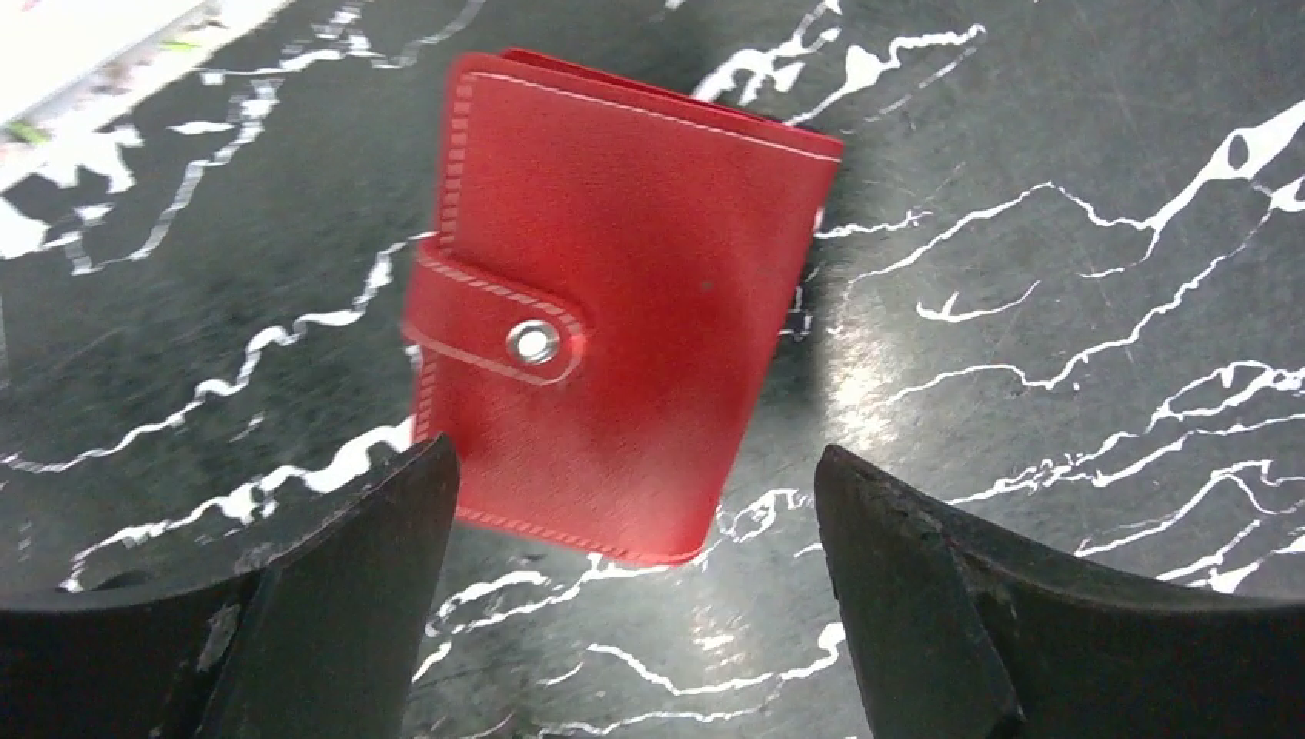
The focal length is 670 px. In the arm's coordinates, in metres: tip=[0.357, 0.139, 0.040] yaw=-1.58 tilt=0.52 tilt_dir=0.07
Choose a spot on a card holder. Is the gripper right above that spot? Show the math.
Card holder: pixel (631, 196)
Going straight down, the gripper lands at: (630, 452)
Gap right in the picture ≈ -0.001 m
Gap up in the picture ≈ 0.056 m
Picture right, in the arm's axes = (cos(yaw), sin(yaw)) = (cos(-1.58), sin(-1.58)) = (-0.009, -1.000)
Picture up, in the arm's axes = (-sin(yaw), cos(yaw)) = (1.000, -0.009)
Move = gap right × picture right + gap up × picture up = -0.001 × (-0.009, -1.000) + 0.056 × (1.000, -0.009) = (0.056, 0.000) m
Goal = tip + move = (0.357, 0.139) + (0.056, 0.000) = (0.413, 0.139) m
Distance to move = √(0.056² + 0.000²) = 0.056 m
Lined up (within 0.02 m)? 0.056 ≥ 0.02, so no
